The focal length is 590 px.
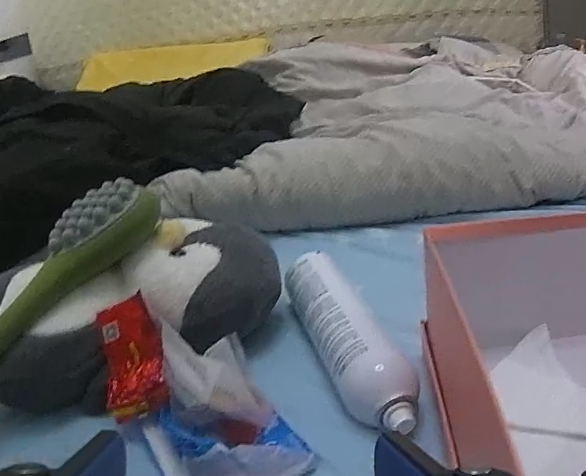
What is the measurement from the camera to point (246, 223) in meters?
0.727

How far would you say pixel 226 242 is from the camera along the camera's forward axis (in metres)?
0.524

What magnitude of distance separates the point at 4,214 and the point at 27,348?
0.300 metres

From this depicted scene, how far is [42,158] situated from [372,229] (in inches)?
16.70

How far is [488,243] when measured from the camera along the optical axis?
1.478 ft

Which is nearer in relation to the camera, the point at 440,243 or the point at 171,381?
the point at 171,381

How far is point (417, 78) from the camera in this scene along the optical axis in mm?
1125

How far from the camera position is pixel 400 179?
706 mm

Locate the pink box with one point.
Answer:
(470, 391)

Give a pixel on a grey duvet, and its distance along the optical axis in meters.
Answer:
(438, 154), 0.712 meters

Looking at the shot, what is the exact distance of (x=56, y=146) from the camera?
0.706m

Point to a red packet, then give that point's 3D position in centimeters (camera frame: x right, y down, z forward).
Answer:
[135, 367], at (-12.4, 10.1, 44.3)

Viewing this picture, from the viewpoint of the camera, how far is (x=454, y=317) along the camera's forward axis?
1.117ft

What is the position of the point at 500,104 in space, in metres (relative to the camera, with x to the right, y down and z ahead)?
(0.363, -0.239, 0.968)

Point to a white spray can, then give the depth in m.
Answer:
[352,343], 0.437 m

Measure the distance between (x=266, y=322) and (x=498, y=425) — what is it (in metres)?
0.344

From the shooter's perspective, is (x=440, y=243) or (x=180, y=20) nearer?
(x=440, y=243)

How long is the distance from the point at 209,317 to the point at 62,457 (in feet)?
0.554

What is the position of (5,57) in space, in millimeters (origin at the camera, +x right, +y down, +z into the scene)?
(-1085, -726, 1994)

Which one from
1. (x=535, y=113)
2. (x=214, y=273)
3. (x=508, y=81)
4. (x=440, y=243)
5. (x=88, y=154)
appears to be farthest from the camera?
(x=508, y=81)

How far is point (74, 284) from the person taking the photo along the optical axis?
47.5cm
